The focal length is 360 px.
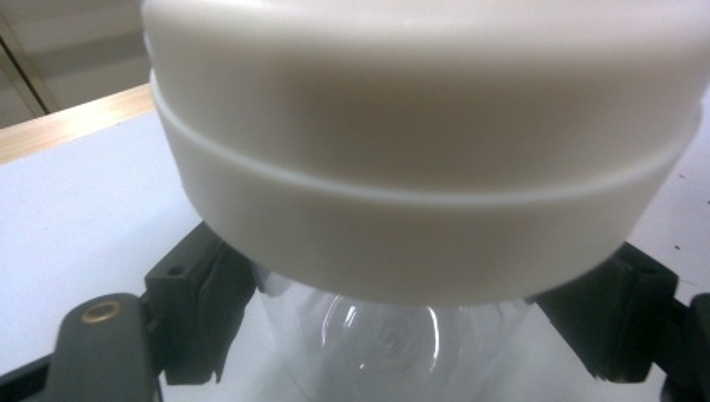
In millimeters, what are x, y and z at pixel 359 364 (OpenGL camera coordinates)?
(1, -49, -110)

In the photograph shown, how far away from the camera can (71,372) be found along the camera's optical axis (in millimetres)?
47

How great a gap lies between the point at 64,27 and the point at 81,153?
117.3 cm

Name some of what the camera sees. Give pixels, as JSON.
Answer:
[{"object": "clear jar", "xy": [394, 352]}]

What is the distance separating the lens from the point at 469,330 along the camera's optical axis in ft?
0.43

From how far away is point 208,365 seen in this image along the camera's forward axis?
2.66 inches

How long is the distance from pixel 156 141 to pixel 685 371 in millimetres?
250

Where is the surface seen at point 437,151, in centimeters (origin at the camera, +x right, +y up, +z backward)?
(0.8, 0.5, -3.7)

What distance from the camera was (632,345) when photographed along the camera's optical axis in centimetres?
6.7

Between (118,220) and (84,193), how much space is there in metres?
0.03

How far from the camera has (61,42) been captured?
1.05 metres

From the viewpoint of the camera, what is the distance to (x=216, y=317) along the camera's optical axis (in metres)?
0.07

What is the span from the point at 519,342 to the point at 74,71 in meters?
1.42

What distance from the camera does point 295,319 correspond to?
0.444 feet

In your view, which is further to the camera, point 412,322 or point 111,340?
point 412,322

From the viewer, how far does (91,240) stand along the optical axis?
0.538ft

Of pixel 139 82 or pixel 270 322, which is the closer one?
pixel 270 322

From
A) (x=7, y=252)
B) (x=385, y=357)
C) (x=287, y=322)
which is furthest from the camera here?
(x=7, y=252)
